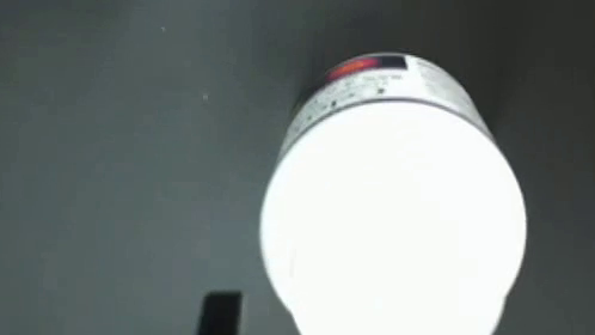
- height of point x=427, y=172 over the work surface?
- Approx. 8.5 centimetres.
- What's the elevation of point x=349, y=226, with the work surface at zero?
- Approx. 8.9 centimetres.
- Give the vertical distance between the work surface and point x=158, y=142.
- Approx. 0.0 centimetres.
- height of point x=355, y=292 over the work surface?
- Approx. 9.2 centimetres.
